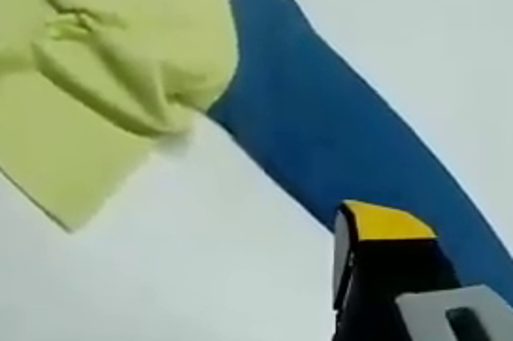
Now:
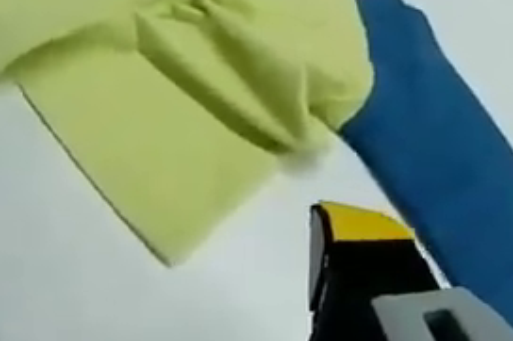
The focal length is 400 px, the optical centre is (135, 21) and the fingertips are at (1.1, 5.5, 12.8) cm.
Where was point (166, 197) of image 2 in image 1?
[64, 181]
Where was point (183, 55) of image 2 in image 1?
[69, 69]
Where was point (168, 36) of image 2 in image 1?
[56, 56]
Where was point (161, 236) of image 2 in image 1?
[63, 210]
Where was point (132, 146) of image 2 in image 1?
[36, 146]
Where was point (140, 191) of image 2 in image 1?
[45, 180]
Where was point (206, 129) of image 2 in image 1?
[93, 126]
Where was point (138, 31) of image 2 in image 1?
[34, 53]
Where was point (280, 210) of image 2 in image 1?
[158, 182]
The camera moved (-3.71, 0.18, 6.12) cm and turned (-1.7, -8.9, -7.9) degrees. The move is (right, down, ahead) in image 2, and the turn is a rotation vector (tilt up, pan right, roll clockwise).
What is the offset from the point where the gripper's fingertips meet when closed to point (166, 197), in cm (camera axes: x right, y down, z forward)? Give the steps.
Same point in image 1: (64, 181)
Lens distortion: too large to triangulate
Depth by eye ≈ 19.0 cm
Right of the camera ≈ 1.6 cm
Down from the camera ≈ 9.0 cm
Offset = (right, down, depth) - fingertips = (1.6, 9.0, 19.0) - (1.1, 5.5, 12.8) = (0.5, 3.5, 6.2) cm
Is that point where the fingertips would close? no
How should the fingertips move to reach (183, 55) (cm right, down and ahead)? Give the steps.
Same point in image 1: (69, 69)
Lens distortion: small
Corrected for the turn = (69, 69) rotated by (1.7, 8.9, 7.9) degrees = (127, 51)
Disparity in x = 127 - 183 = -56 px
Pixels from centre = 127 - 135 = -8 px
Depth = (focal length · move right - pixels from centre · move ahead) / disparity = (400 · (-3.71) - (-8) · 6.12) / (-56) = (-1484 - (-48.96)) / (-56) = -1435.04 / (-56) = 25.6 cm
Right of the camera = (x - centre x) · depth / focal length = (183 - 135) · 25.6 / 400 = 3.1 cm
Down from the camera = (y - centre y) · depth / focal length = (55 - 21) · 25.6 / 400 = 2.2 cm
Offset = (right, down, depth) - fingertips = (3.1, 2.2, 25.6) - (1.1, 5.5, 12.8) = (2.0, -3.3, 12.8) cm
Is that point where the fingertips would close? no
